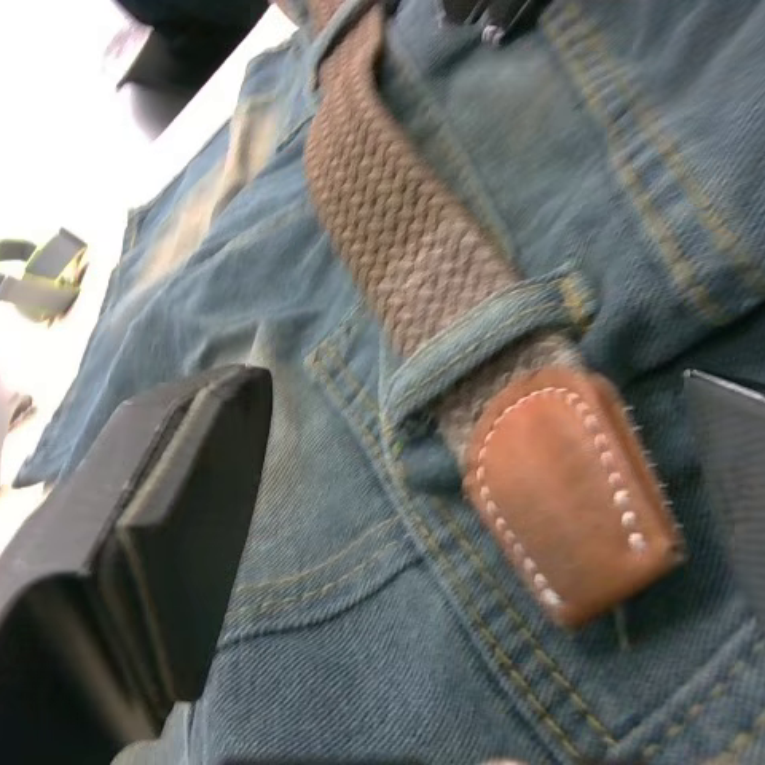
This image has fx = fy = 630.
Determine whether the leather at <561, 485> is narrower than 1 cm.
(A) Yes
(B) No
(B) No
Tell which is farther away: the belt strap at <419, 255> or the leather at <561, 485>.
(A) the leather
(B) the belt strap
(B) the belt strap
